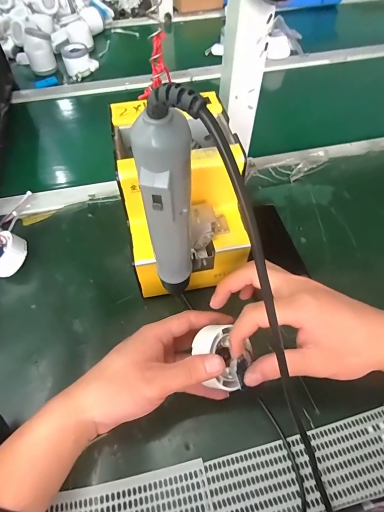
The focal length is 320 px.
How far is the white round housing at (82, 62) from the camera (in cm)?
72.1
